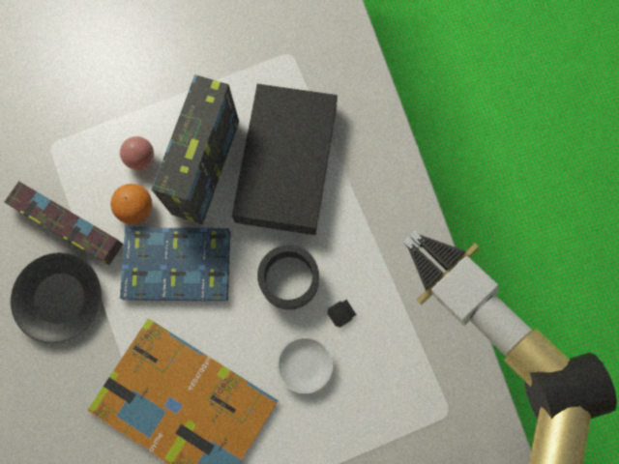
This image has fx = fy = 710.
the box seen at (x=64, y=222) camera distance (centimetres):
115
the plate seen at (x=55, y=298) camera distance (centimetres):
115
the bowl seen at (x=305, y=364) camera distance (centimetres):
112
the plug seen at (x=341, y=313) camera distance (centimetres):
114
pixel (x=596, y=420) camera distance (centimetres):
178
